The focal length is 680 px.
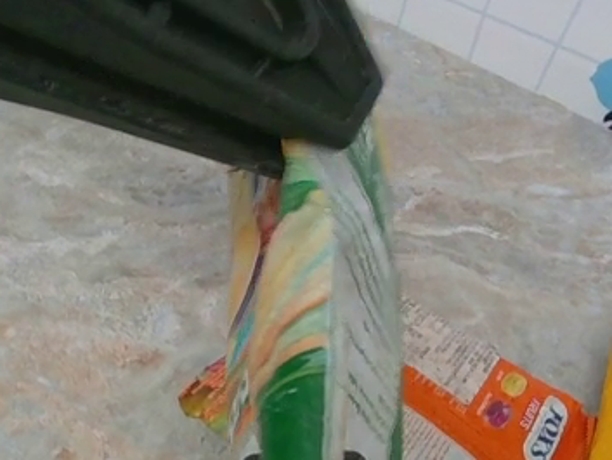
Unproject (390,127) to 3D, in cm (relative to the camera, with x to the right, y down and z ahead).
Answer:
(6.5, -7.8, 52.4)

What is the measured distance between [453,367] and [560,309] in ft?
0.380

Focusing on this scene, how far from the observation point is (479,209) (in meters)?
0.468

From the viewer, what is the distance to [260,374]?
9.2 cm

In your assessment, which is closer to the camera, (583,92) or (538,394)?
(538,394)

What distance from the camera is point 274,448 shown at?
0.082 m

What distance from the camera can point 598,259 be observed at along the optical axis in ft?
1.474

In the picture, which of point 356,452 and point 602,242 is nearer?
point 356,452

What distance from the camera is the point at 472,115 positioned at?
55.5cm

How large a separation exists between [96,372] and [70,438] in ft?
0.118

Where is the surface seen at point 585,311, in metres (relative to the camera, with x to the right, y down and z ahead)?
(0.168, 0.049, 0.412)

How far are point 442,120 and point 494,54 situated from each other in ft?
0.441

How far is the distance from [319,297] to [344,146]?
0.069 ft

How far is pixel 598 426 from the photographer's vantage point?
33.3 centimetres

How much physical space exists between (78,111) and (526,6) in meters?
0.577

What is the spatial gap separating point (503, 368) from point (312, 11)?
0.946ft

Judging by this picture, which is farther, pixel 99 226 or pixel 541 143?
pixel 541 143

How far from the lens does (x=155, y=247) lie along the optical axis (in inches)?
15.51

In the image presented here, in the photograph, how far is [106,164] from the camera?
17.34 inches

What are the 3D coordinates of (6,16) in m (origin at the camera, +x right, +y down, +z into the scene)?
(-0.031, -0.022, 0.070)

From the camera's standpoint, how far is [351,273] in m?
0.104

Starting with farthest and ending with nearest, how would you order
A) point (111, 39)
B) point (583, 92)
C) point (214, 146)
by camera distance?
point (583, 92) → point (214, 146) → point (111, 39)

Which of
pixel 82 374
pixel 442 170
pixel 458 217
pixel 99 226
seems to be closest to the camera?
pixel 82 374
